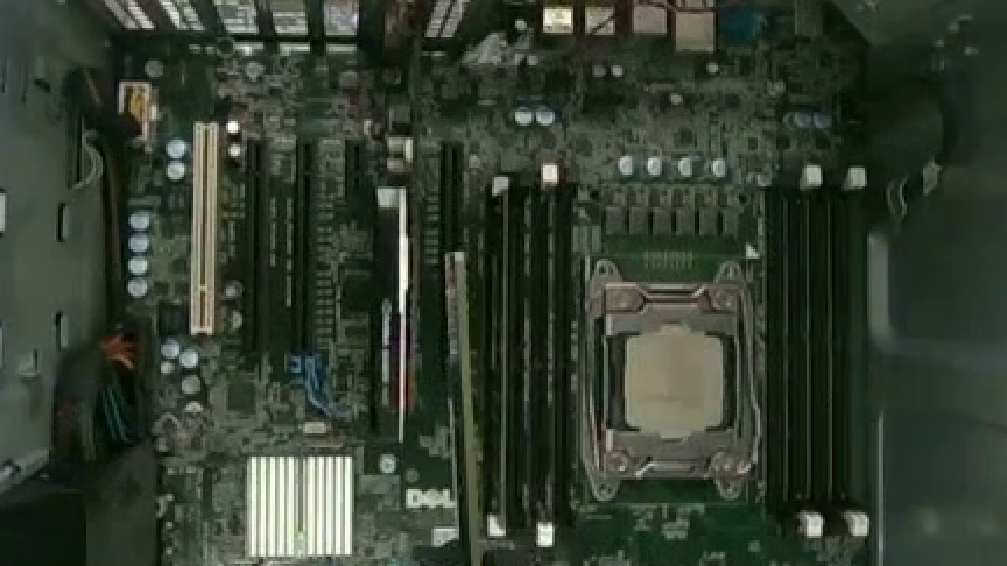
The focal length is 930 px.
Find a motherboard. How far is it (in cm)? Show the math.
Location: (611, 166)
Opposite edges: (158, 348), (852, 339)
Size in pixels = sqrt((852 - 158)**2 + (348 - 339)**2) = 694 px
Actual size ~ 30.0 cm
Depth = focal length * actual size / size in pixels = 930 * 30.0 / 694 = 40.2 cm
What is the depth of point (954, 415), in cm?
35.2
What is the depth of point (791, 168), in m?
0.407
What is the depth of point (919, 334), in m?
0.377
